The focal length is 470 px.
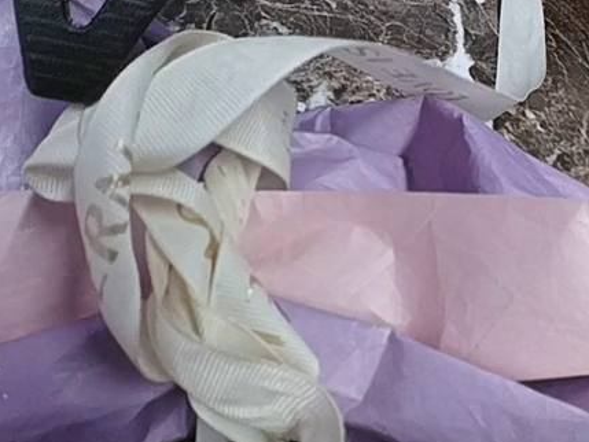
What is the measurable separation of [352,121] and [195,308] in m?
0.076

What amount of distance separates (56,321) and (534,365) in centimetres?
10.8

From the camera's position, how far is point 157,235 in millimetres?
89

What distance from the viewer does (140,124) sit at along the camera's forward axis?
0.280 feet

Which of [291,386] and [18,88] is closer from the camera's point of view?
[291,386]

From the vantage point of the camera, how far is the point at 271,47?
0.313ft

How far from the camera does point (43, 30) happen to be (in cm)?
7.6

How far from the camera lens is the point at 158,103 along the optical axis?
86 millimetres

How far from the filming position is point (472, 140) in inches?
4.31

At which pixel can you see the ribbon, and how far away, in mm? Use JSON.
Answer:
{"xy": [181, 224], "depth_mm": 92}

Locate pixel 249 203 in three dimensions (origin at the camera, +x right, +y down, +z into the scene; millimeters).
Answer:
(-10, -4, 104)

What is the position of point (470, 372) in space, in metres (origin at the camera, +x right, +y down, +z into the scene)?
(0.031, 0.027, 0.078)

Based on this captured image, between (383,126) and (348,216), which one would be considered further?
(383,126)

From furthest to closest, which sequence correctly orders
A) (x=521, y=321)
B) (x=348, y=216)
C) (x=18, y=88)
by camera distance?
(x=18, y=88)
(x=348, y=216)
(x=521, y=321)

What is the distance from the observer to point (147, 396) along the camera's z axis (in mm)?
96

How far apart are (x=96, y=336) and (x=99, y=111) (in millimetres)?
50

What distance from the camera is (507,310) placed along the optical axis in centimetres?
8.0
